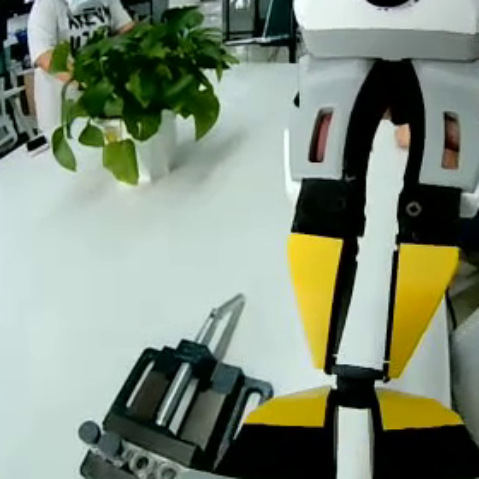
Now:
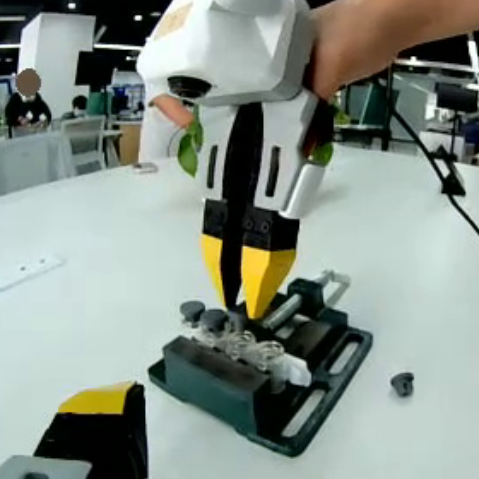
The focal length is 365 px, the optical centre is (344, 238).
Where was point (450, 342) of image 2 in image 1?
hidden
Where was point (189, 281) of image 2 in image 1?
[87, 330]
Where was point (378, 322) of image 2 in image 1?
[276, 357]
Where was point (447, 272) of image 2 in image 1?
hidden
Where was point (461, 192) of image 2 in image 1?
hidden
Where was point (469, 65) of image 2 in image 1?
out of view
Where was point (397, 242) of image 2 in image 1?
hidden
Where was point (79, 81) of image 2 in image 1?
out of view
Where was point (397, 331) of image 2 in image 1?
[299, 366]
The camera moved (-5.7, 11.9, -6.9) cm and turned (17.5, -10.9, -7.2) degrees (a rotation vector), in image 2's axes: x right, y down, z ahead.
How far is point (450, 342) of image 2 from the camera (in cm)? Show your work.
In image 1: hidden, so can't triangulate
Depth by eye ≈ 33.1 cm
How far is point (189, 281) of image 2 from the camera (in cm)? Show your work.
In image 1: (87, 330)
Lens distortion: too large to triangulate
Depth by eye ≈ 40.0 cm
